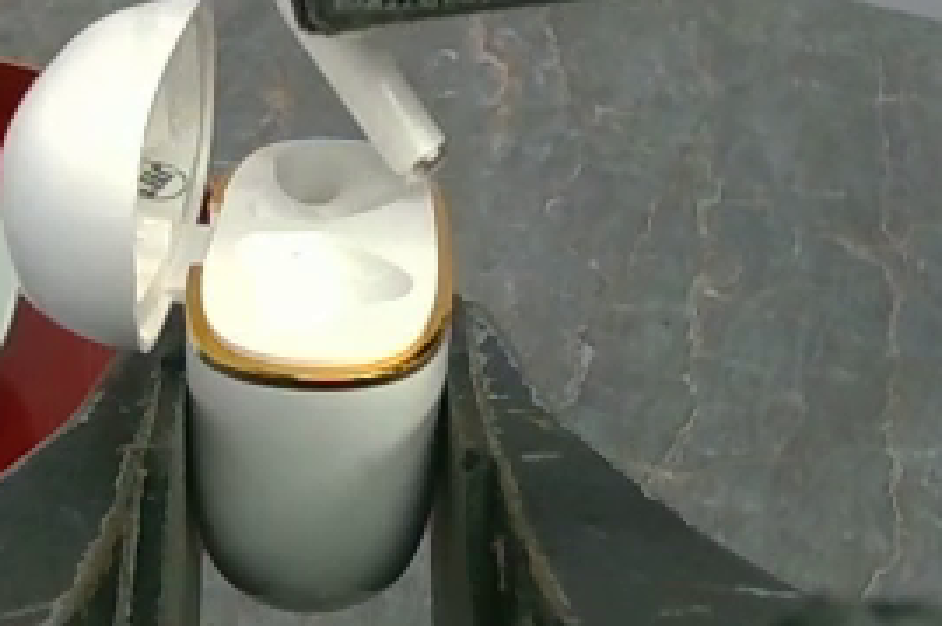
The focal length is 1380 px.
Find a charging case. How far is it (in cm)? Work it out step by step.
Position in the image: (313, 274)
Opposite edges: (81, 31), (425, 516)
Apparent size = sqrt((425 - 81)^2 + (516 - 31)^2) = 595 px
Physical size: about 5.2 cm
Distance = focal length * physical size / apparent size = 1380 * 5.2 / 595 = 12.1 cm
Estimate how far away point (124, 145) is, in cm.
11.0
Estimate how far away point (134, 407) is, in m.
0.11
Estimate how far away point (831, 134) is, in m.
0.63
